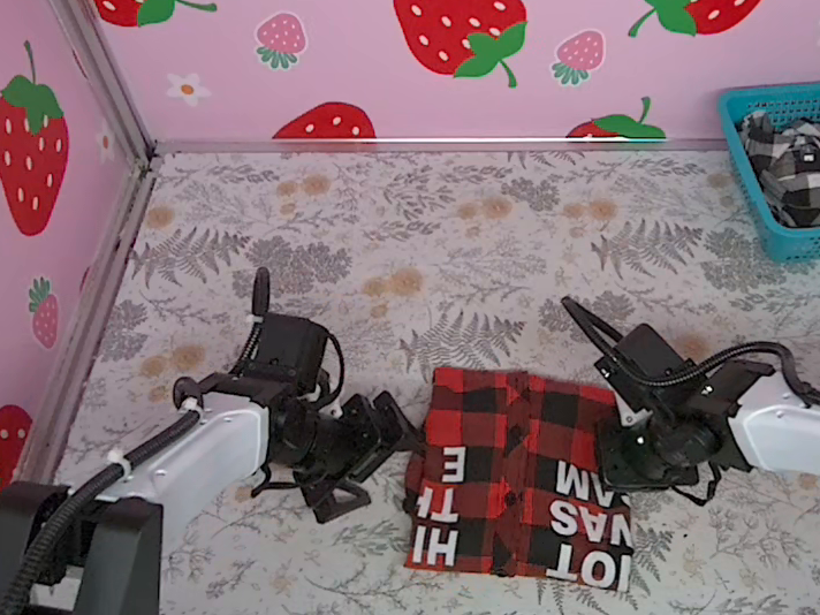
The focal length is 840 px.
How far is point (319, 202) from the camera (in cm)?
117.2
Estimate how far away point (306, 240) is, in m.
1.130
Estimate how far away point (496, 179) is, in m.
1.202
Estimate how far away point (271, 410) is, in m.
0.652
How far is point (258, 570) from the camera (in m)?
0.857
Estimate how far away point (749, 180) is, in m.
1.065
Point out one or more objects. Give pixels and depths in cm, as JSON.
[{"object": "black white plaid shirt", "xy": [811, 176], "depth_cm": 106.4}]
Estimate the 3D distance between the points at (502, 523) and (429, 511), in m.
0.078
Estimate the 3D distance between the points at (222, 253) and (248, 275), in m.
0.051
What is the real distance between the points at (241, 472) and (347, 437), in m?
0.192
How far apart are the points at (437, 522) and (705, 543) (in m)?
0.280
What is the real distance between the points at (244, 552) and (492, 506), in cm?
26.4
